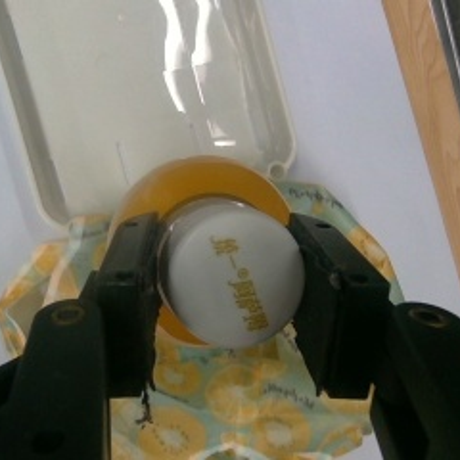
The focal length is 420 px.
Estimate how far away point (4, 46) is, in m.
0.318
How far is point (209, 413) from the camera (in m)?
0.287
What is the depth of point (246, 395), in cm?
29.4
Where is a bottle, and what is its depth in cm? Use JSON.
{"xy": [230, 275], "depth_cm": 8.9}
